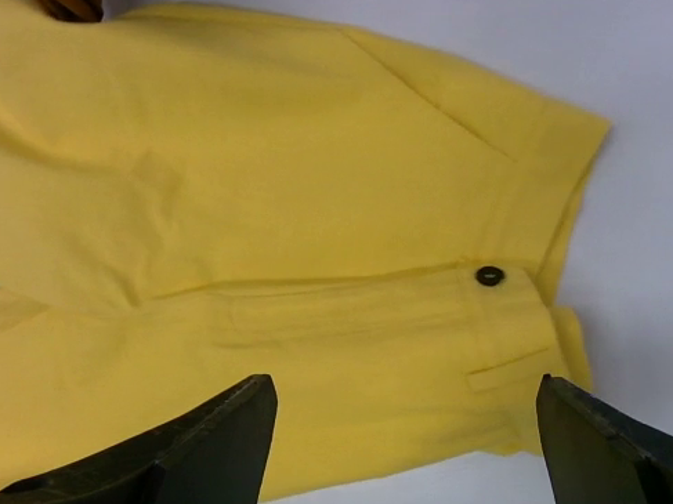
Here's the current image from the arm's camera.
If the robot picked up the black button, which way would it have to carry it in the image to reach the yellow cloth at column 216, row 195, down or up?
up
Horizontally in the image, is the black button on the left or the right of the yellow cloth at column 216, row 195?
right
